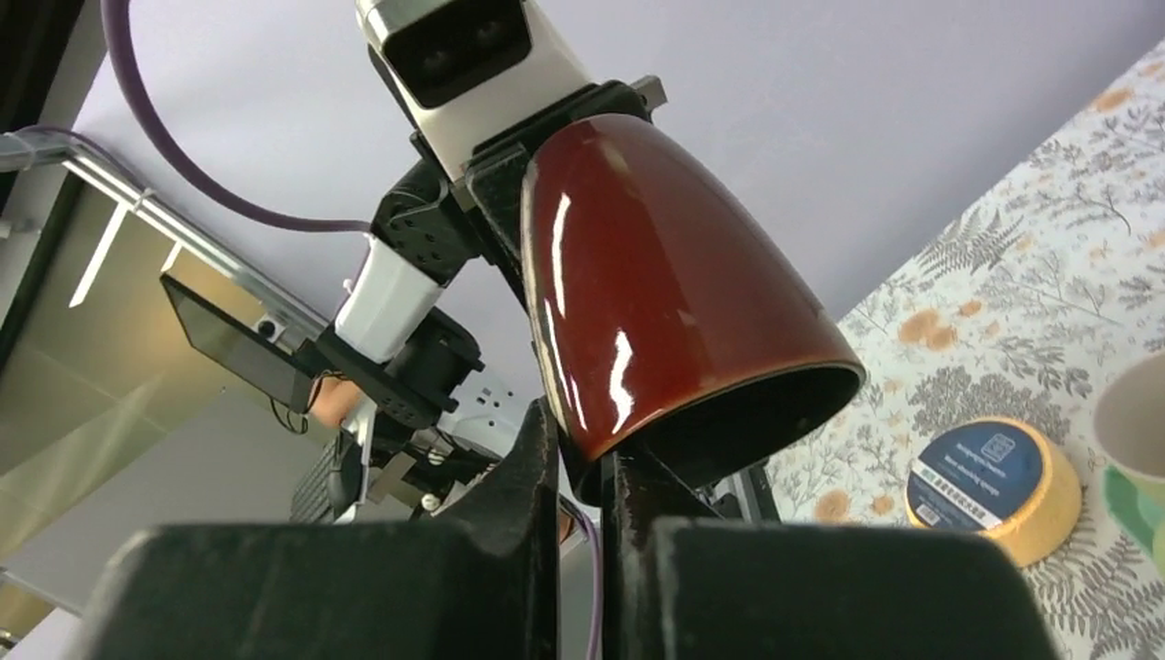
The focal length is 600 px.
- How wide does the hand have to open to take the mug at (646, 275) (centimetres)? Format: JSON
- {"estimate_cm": 5.5}
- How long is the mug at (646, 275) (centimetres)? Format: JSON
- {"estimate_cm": 9.8}
